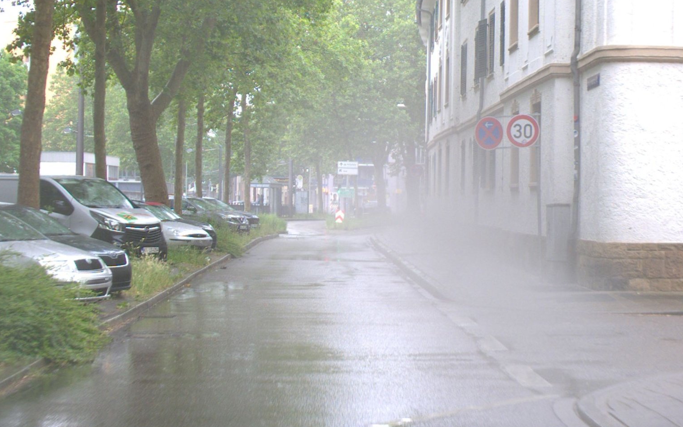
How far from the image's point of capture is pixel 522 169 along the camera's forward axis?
111 feet

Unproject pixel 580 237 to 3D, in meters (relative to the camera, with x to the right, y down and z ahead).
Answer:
(4.12, 0.42, 26.58)

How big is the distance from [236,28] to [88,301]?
102 feet

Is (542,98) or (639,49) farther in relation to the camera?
(542,98)

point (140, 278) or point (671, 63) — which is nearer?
point (140, 278)

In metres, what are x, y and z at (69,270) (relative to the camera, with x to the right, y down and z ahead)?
(-2.86, 0.59, 16.19)

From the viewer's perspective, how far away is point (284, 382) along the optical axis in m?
12.9

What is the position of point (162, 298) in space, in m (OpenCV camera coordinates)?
(-2.69, 1.27, 23.25)

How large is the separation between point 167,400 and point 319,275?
1591cm

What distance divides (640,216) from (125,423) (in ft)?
48.6

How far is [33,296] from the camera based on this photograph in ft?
49.8

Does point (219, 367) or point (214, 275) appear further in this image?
point (214, 275)

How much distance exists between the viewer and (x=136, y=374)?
1342 cm

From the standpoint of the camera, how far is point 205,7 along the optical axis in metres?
42.7

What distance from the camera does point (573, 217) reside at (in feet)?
86.6

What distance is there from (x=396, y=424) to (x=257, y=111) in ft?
205

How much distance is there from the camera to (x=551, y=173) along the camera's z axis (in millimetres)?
30087

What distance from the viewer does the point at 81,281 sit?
16.6 metres

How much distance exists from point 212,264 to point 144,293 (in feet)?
33.7

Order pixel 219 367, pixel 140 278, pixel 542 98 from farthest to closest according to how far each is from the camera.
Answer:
pixel 542 98, pixel 140 278, pixel 219 367

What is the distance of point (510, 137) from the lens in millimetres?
27405

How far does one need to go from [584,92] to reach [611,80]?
254 cm

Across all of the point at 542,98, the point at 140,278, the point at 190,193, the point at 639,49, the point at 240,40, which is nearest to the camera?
the point at 140,278
